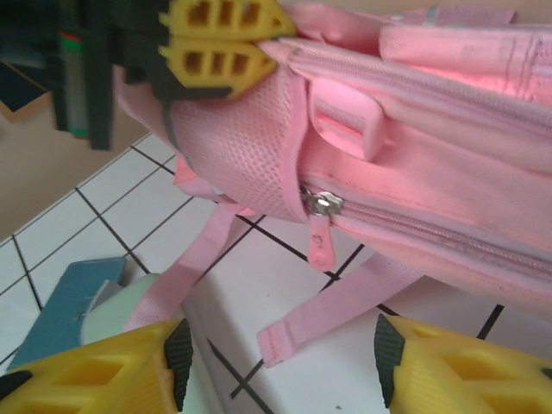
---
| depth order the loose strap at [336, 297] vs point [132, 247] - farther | point [132, 247] |
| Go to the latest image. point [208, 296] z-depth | 11.3 in |
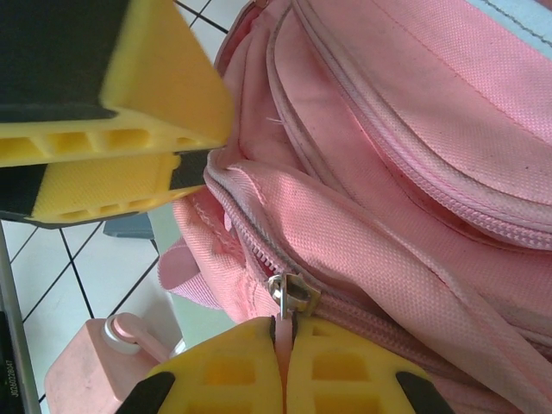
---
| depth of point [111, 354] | 9.6 in |
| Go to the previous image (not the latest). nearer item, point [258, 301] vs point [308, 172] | point [308, 172] |
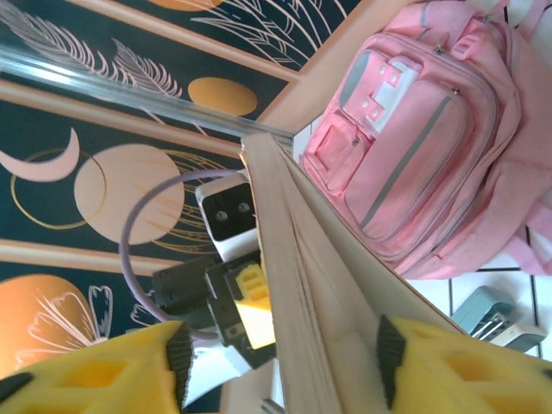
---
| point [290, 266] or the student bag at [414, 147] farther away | the student bag at [414, 147] |
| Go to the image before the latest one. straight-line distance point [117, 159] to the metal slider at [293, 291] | 3.3 in |
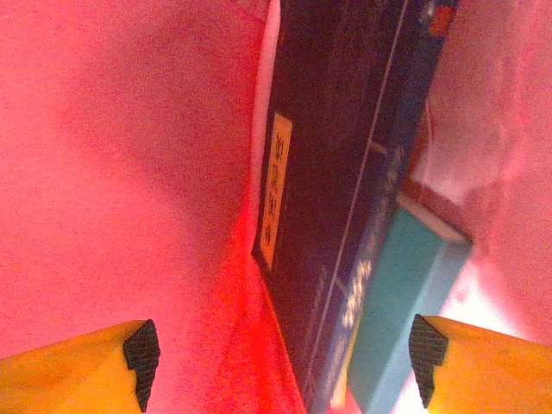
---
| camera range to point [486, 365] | 2.5 in |
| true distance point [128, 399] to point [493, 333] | 3.3 in |
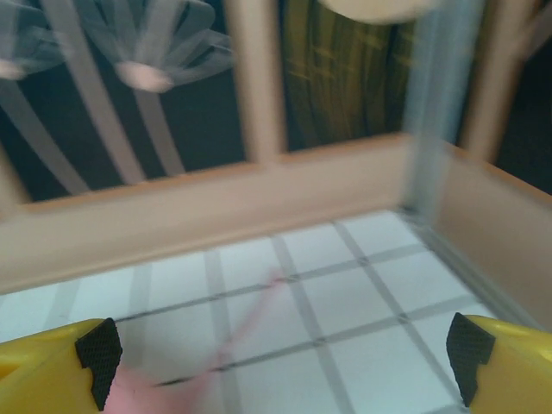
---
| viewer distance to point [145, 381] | 13.6 in |
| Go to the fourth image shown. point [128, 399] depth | 3.1 in |
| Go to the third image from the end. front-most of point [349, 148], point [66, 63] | point [349, 148] |
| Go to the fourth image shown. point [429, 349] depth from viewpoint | 3.2 in |
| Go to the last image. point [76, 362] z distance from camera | 3.0 in |
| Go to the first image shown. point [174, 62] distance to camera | 5.4 in |
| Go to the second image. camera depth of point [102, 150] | 3.3 in |
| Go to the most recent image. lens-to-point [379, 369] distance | 13.3 in |
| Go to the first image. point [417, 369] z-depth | 2.7 in |
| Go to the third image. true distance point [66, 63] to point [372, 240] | 31.0 in |
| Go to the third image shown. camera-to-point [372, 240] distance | 19.4 in |
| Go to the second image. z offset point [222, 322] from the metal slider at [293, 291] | 4.7 in |
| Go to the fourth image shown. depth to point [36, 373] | 2.7 in |
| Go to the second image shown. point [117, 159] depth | 4.9 in |
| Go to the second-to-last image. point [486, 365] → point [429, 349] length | 0.7 in |
